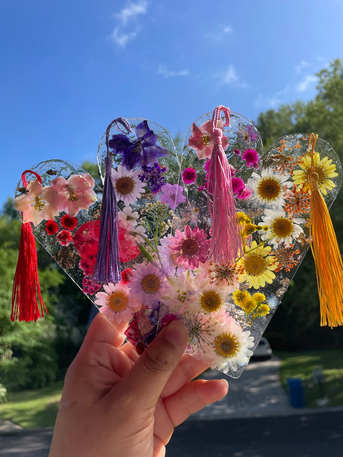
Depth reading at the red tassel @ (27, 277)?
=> around 11.4 inches
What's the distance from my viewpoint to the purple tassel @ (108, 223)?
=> around 10.2 inches
